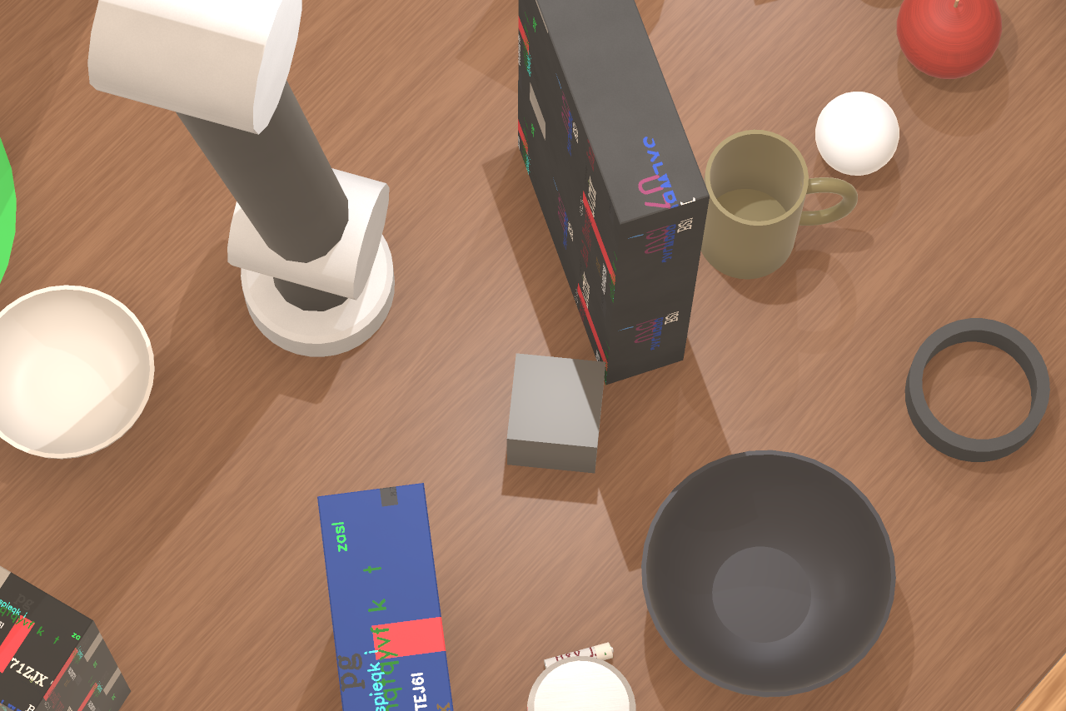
**Hey, how wide's the block at (x=555, y=413)? Reply in plain English.**
About 0.06 meters across.

**Checking: how far is the roll of tape at (x=998, y=340) from the bowl at (x=71, y=371)? Reply in plain English.**
Estimated: 0.62 meters.

**The roll of tape width? Reply in plain English.**
I'd put it at 0.09 meters.

